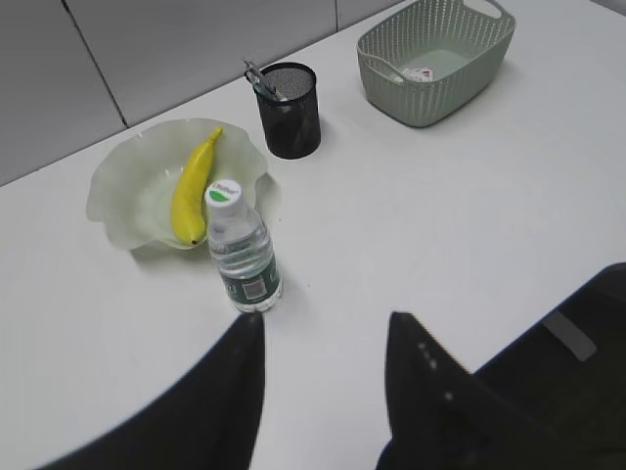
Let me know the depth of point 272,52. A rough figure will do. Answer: 79 cm
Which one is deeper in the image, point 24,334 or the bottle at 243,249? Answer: point 24,334
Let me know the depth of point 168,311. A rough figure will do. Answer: 54 cm
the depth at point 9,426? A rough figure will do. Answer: 48 cm
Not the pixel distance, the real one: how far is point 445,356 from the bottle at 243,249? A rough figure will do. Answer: 34 cm
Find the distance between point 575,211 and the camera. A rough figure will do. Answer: 57 cm
